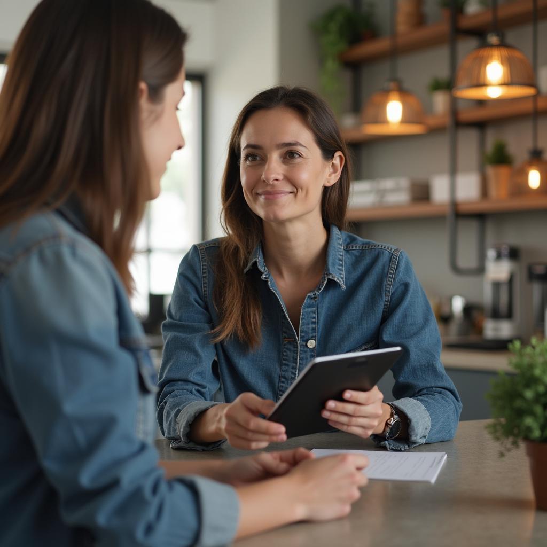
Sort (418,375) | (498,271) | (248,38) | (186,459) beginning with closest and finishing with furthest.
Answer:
(186,459) < (418,375) < (498,271) < (248,38)

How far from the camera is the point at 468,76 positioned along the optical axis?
2.97 meters

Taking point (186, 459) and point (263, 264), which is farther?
point (263, 264)

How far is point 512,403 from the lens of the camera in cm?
110

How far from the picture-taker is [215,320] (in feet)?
6.14

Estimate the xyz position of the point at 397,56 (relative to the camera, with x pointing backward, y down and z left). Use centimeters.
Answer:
(-477, -130, -74)

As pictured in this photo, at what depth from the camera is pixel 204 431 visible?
155 centimetres

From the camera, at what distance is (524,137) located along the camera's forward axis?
13.3 feet

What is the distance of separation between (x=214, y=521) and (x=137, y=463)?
0.13 meters

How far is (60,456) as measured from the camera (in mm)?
831

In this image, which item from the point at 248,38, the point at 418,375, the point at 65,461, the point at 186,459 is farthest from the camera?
the point at 248,38

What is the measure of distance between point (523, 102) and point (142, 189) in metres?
3.20

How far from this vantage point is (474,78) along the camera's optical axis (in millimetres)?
2947

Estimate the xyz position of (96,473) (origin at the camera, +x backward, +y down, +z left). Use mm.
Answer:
(-836, 209, 186)

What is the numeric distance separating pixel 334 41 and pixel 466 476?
3.88 m

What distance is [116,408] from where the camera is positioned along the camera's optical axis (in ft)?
2.77

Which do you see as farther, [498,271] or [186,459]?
[498,271]

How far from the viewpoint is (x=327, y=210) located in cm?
208

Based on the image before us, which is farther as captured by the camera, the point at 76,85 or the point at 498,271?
the point at 498,271

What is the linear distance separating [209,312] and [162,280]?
144 inches

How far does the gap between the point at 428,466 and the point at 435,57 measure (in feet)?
11.8

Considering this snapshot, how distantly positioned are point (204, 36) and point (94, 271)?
4732 millimetres

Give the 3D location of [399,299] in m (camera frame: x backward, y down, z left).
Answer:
(-1.85, 0.06, -0.29)
